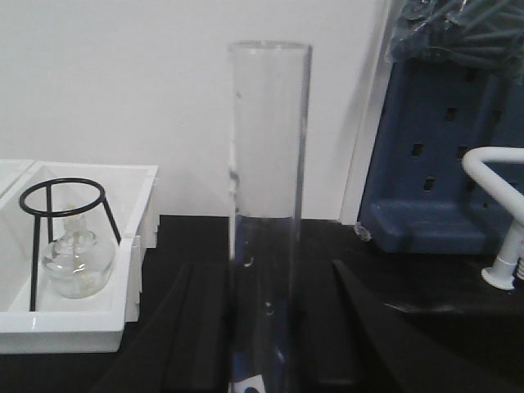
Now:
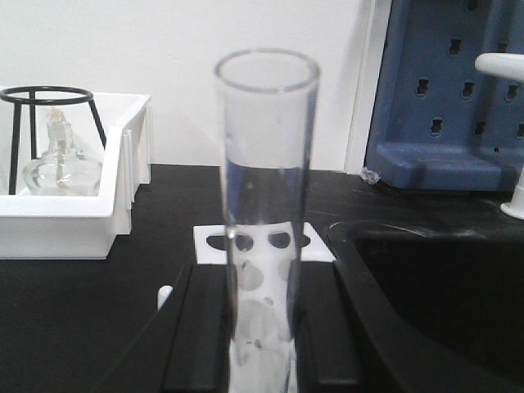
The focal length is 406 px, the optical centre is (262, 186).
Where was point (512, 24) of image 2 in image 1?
[508, 96]
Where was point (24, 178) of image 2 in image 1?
[44, 266]
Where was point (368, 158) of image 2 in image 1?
[361, 213]
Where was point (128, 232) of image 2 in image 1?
[136, 319]
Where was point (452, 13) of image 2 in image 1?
[449, 86]
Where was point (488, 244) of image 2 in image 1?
[465, 322]
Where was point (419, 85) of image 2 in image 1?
[414, 149]
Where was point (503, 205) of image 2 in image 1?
[484, 271]
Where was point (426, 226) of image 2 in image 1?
[411, 298]
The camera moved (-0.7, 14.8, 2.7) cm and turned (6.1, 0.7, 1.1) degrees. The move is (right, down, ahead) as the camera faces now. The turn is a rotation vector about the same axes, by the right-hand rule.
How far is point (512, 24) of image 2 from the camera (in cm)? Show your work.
In image 1: (508, 96)
Lens distortion: small
With the camera's turn undone = (508, 96) rotated by (-6.1, -0.7, -1.1) degrees = (496, 136)
Shift in y = 136 - 24 = 112 px
Pixels from centre = 136 - 186 = -50 px
Depth = (focal length * move down - pixels from centre * move ahead) / shift = (406 * 14.8 - (-50) * 2.7) / 112 = (6008.8 - (-135)) / 112 = 6143.8 / 112 = 54.9 cm
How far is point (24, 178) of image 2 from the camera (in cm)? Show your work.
In image 1: (44, 266)
Lens distortion: small
With the camera's turn undone = (44, 266) rotated by (-6.1, -0.7, -1.1) degrees = (33, 317)
Shift in y = 317 - 178 = 139 px
Pixels from centre = 317 - 186 = 131 px
Depth = (focal length * move down - pixels from centre * move ahead) / shift = (406 * 14.8 - 131 * 2.7) / 139 = (6008.8 - 353.7) / 139 = 5655.1 / 139 = 40.7 cm
